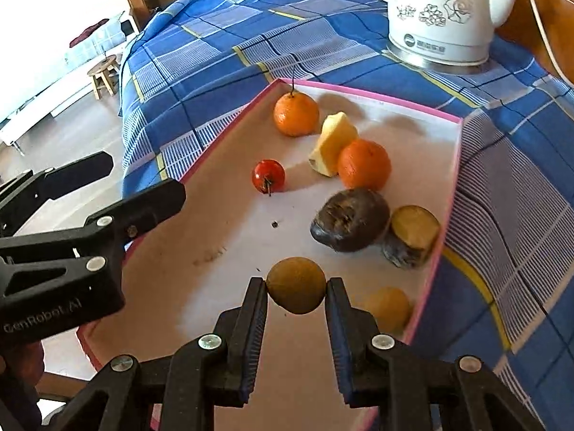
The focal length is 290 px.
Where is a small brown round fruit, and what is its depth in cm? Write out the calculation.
Position in the image: (296, 291)
Opposite edges: (282, 307), (312, 260)
Size in the image = √((312 − 282)² + (307 − 260)²) = 56 px
Real size ≈ 2.2 cm
Depth = focal length × real size / size in the image = 290 × 2.2 / 56 = 11.4 cm
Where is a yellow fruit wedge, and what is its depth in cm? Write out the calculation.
Position in the image: (334, 143)
Opposite edges: (316, 171), (348, 116)
Size in the image = √((348 − 316)² + (171 − 116)²) = 64 px
Real size ≈ 5.0 cm
Depth = focal length × real size / size in the image = 290 × 5.0 / 64 = 22.7 cm
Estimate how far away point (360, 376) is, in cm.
6.8
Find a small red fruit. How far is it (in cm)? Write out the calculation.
Position in the image: (268, 175)
Opposite edges: (268, 159), (268, 194)
Size in the image = 194 − 159 = 35 px
Real size ≈ 2.7 cm
Depth = focal length × real size / size in the image = 290 × 2.7 / 35 = 22.4 cm
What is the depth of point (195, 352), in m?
0.071
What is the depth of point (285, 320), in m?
0.174
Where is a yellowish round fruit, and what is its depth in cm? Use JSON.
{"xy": [390, 307], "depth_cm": 14.8}
